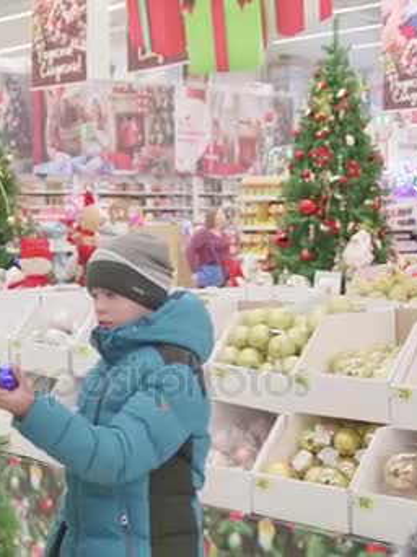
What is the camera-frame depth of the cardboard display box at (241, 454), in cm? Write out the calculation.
Opposite edges: (244, 406), (221, 509)
Physical size across the view ≈ 35.7 cm
Size in pixels = √((244 - 221)² + (509 - 406)²) = 106 px
Focal length ≈ 1130 px
Distance = focal length · physical size / size in pixels = 1130 · 35.7 / 106 = 380.6 cm
